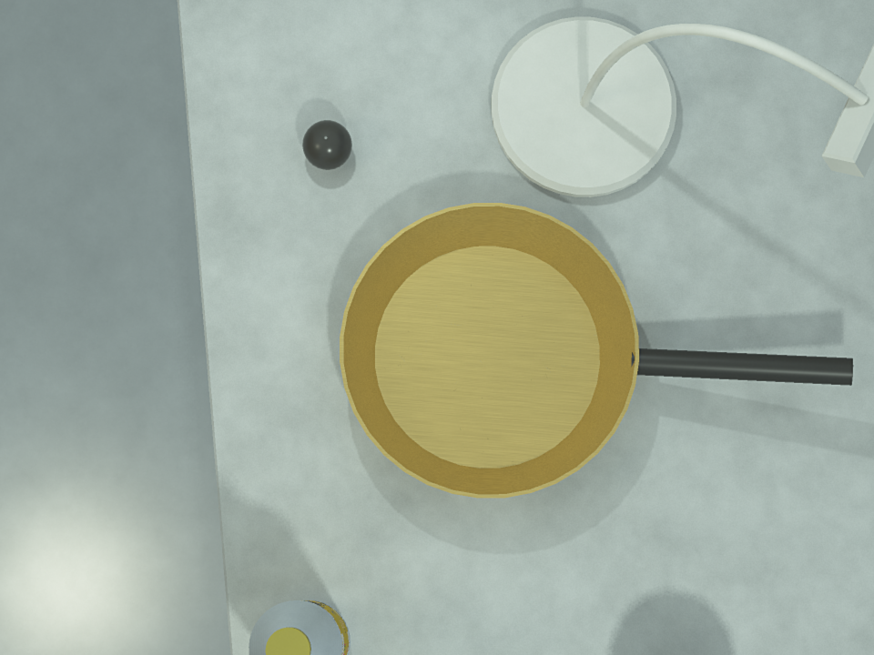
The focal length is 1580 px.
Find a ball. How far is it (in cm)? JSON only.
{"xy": [327, 145], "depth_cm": 129.4}
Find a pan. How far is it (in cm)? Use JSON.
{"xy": [509, 351], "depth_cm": 130.4}
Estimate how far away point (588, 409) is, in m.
1.293
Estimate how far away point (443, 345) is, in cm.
130.4
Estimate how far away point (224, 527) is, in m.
1.281
